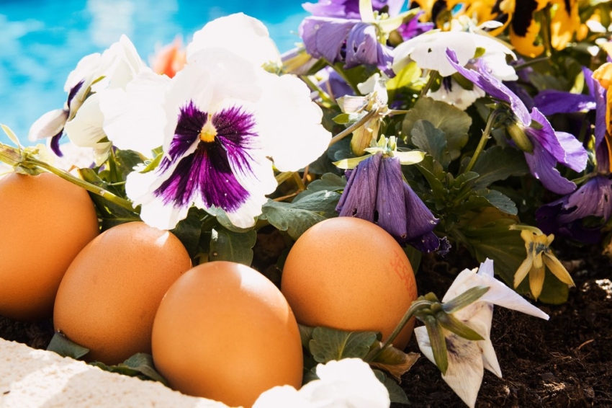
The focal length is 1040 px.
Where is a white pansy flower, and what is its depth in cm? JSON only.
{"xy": [213, 135], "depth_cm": 35.7}
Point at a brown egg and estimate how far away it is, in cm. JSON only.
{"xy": [118, 290], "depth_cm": 35.5}
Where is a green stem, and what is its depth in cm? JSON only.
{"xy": [83, 184], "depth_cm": 36.6}
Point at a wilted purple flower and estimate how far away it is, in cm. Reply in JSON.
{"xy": [389, 202], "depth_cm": 38.5}
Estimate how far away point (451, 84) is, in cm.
48.4
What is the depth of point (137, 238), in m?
0.365
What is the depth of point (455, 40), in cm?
42.3
